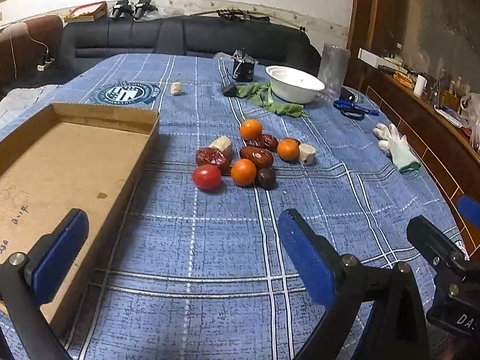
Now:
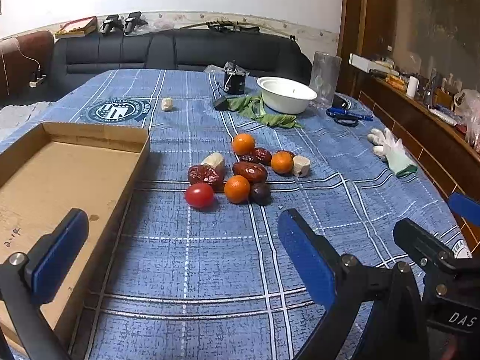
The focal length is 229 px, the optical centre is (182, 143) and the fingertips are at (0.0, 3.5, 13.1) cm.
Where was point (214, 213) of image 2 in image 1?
[220, 195]
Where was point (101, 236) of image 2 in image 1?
[108, 215]
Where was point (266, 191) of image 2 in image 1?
[272, 176]
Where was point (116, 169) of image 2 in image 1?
[124, 150]
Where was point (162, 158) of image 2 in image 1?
[171, 140]
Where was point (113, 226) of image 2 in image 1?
[120, 205]
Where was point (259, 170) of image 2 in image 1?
[265, 155]
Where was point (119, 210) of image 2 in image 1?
[127, 190]
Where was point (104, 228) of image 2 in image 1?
[112, 207]
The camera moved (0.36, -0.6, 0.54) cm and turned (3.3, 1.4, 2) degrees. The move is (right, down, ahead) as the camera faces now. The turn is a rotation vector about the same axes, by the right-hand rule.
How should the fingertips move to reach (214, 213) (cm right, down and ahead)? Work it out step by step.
Match in image 1: (220, 195)
Lens distortion: small
Without the rotation = (220, 195) rotated by (-3.3, -1.4, -2) degrees = (217, 208)
Shift in y = 208 - 213 = -5 px, too small to triangulate
Depth ~ 24.0 cm
Right of the camera ~ 3.6 cm
Down from the camera ~ 7.6 cm
Offset = (right, down, depth) - fingertips = (3.6, 7.6, 24.0) - (0.0, 3.5, 13.1) = (3.6, 4.1, 10.9) cm
Is that point where the fingertips would close? no
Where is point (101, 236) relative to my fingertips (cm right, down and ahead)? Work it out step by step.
Match in image 1: (108, 215)
Lens distortion: too large to triangulate
Depth ~ 16.8 cm
Right of the camera ~ -6.6 cm
Down from the camera ~ 7.6 cm
Offset = (right, down, depth) - fingertips = (-6.6, 7.6, 16.8) - (0.0, 3.5, 13.1) = (-6.6, 4.1, 3.7) cm
Is that point where the fingertips would close? no
